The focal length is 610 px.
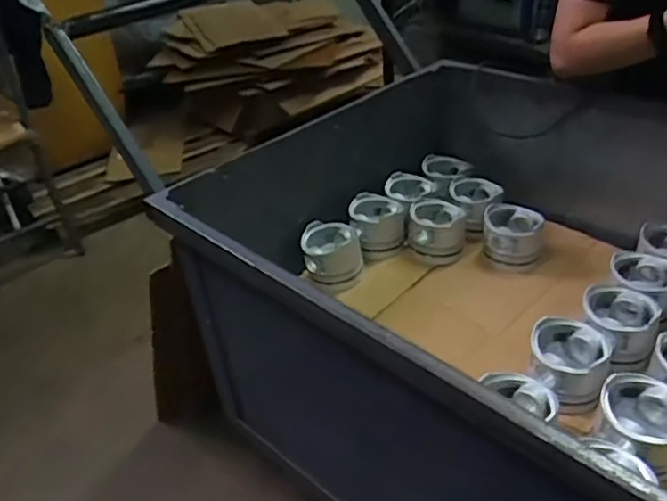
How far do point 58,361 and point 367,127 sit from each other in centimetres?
97.6

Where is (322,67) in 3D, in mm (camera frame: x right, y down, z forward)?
(-42, -713, 2370)

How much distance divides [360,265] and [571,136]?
489 mm

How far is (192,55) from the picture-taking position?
8.103ft

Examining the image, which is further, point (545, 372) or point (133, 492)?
point (133, 492)

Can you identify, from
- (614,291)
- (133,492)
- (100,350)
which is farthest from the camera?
(100,350)

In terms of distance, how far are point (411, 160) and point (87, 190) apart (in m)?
1.429

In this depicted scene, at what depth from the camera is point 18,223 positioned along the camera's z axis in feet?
7.125

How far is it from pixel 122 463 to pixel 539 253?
1.037 m

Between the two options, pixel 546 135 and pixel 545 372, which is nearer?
pixel 545 372

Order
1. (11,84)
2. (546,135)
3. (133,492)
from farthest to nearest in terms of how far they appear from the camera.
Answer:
1. (11,84)
2. (133,492)
3. (546,135)

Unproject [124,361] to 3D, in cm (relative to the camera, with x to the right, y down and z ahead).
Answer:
(-52.3, 27.7, 152.1)

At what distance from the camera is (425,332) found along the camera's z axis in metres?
1.070

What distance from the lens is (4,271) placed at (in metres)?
2.265

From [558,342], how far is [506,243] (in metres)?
0.241

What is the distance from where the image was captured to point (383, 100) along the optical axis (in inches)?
47.61

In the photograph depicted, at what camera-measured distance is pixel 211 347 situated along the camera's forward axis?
105.0 centimetres

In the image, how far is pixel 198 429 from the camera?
1.354 m

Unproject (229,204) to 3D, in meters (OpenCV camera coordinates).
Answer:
(-0.173, -0.076, 1.008)

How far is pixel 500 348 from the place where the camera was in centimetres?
104.1

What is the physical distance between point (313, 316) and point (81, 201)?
1.734 m

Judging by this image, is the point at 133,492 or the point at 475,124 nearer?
the point at 475,124

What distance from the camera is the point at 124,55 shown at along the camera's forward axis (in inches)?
103.10
